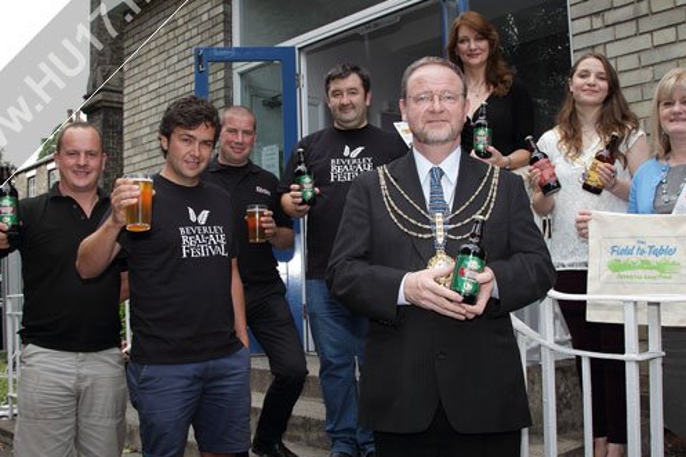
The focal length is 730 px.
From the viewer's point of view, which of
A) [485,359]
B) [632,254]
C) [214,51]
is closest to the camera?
[485,359]

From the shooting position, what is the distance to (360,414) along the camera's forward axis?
2.18 m

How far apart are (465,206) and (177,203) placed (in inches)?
55.3

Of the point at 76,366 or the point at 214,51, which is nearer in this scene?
the point at 76,366

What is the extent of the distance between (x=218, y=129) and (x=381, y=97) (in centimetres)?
466

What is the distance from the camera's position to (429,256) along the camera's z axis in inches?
83.4

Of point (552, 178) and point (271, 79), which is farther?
point (271, 79)

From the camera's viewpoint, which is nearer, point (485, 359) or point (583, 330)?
point (485, 359)

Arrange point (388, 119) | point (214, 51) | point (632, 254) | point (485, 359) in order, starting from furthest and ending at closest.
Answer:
point (388, 119) > point (214, 51) > point (632, 254) > point (485, 359)

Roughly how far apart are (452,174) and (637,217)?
960 mm

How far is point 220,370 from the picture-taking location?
3.06m

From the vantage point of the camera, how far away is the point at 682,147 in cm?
298

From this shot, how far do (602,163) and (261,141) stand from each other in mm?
4180

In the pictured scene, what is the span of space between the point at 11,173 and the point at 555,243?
8.05ft

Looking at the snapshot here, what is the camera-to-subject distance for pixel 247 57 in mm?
6359

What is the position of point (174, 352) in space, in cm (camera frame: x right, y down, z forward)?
(-68, 50, 297)

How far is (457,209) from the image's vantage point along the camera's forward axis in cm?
216

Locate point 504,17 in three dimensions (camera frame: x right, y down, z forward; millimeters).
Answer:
(1325, -1733, 5941)

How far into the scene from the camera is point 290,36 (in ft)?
24.0

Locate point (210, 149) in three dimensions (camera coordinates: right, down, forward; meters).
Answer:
(-0.58, -0.34, 3.18)

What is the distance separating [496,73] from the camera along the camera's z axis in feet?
11.8

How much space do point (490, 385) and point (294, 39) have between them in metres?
5.65

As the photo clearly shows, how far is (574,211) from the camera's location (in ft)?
10.8
